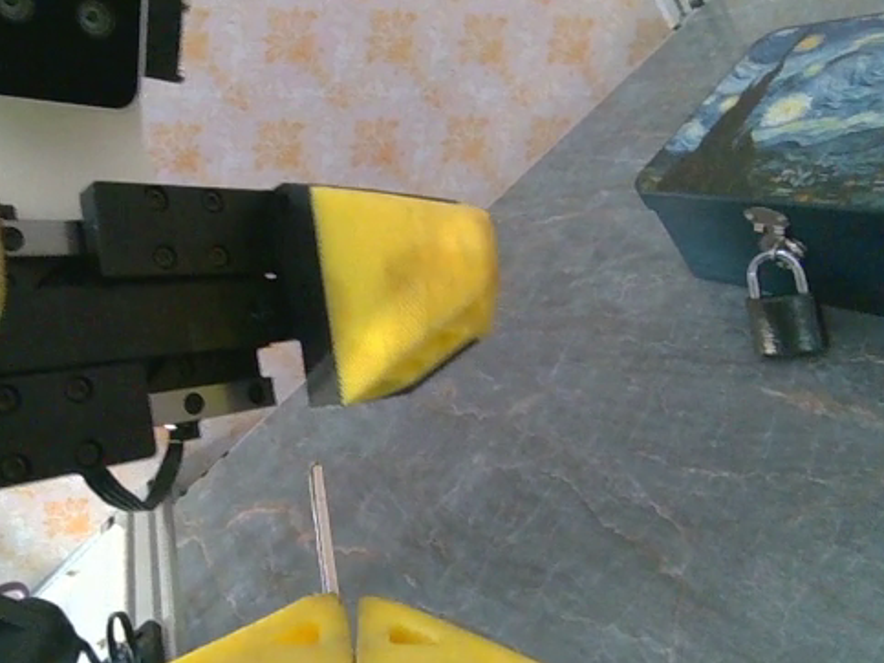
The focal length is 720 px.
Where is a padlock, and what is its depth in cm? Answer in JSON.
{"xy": [784, 323], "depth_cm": 34.2}
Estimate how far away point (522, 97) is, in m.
0.716
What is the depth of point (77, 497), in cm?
74.4
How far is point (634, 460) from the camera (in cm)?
37.3
